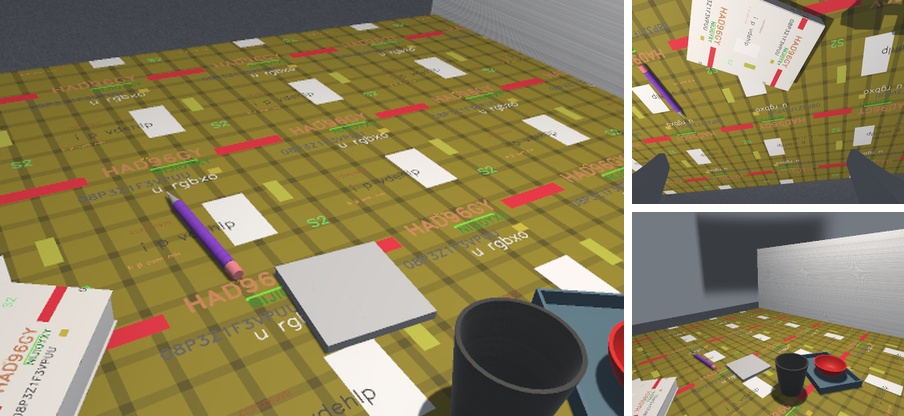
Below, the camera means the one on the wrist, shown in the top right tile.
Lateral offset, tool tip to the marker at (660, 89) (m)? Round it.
0.19 meters to the left to line up with the marker at (660, 89).
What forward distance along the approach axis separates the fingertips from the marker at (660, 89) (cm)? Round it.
26 centimeters more.
